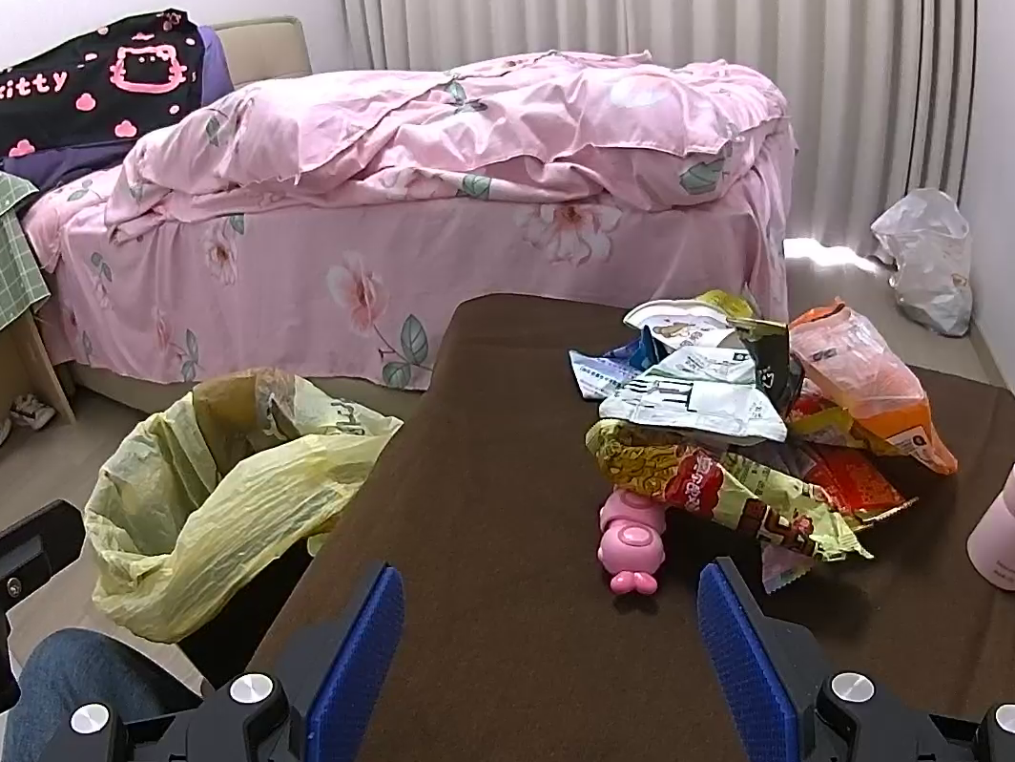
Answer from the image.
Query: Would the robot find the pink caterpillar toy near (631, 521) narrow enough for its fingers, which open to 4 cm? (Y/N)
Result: Y.
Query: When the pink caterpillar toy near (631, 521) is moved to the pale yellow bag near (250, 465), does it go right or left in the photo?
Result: Left.
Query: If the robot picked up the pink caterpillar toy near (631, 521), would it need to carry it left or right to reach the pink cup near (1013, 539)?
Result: Right.
